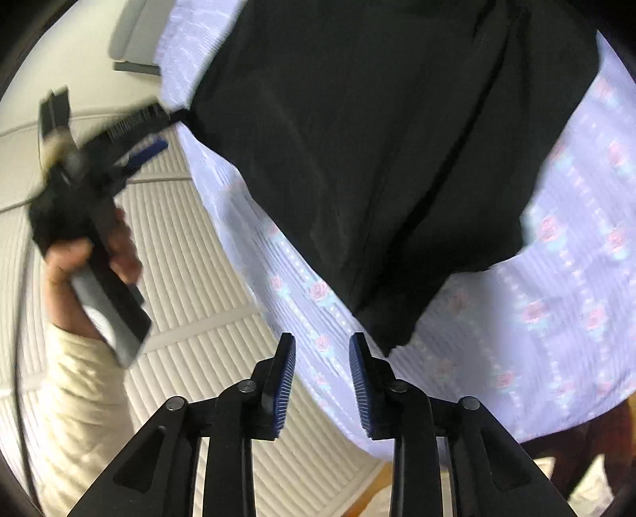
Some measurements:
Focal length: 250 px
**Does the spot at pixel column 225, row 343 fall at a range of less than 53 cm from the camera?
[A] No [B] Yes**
[A]

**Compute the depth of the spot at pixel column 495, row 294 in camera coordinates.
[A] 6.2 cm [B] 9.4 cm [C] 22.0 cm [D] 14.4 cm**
[D]

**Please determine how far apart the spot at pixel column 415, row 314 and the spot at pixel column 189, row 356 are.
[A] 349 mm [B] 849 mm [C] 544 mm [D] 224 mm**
[B]

